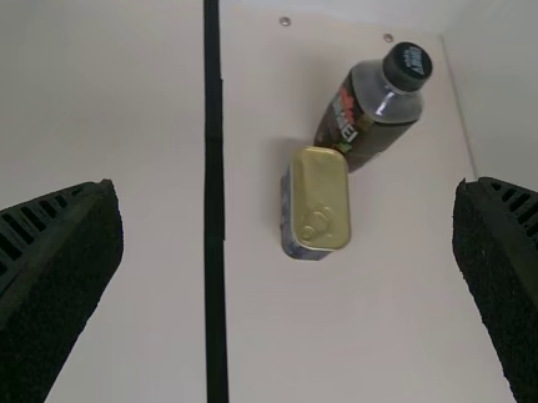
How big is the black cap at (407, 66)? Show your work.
Physical span ≈ 3.6 cm
Edge pixels: (390, 52), (424, 81)
Apparent span = √((424 − 390)² + (81 − 52)²) = 45 px
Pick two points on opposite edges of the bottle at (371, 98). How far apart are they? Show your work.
Physical span ≈ 7.1 cm
Edge pixels: (345, 80), (410, 126)
Apparent span = √((410 − 345)² + (126 − 80)²) = 80 px
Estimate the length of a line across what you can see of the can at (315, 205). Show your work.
Physical span ≈ 10.5 cm
Edge pixels: (315, 147), (315, 260)
Apparent span = 260 − 147 = 113 px
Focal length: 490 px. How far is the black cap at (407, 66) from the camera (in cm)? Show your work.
Depth = focal length × physical span / apparent span = 490 × 3.6 / 45 = 39.2 cm
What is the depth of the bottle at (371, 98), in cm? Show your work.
Depth = focal length × physical span / apparent span = 490 × 7.1 / 80 = 43.5 cm
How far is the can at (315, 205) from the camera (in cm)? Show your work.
Depth = focal length × physical span / apparent span = 490 × 10.5 / 113 = 45.5 cm
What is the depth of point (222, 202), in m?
0.47
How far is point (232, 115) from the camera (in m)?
0.51
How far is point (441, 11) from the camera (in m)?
0.64
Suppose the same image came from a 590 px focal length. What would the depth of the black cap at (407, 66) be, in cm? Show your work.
Depth = focal length × physical span / apparent span = 590 × 3.6 / 45 = 47.2 cm
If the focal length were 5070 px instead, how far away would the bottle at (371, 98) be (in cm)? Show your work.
Depth = focal length × physical span / apparent span = 5070 × 7.1 / 80 = 450.0 cm
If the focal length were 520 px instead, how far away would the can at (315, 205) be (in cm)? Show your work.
Depth = focal length × physical span / apparent span = 520 × 10.5 / 113 = 48.3 cm
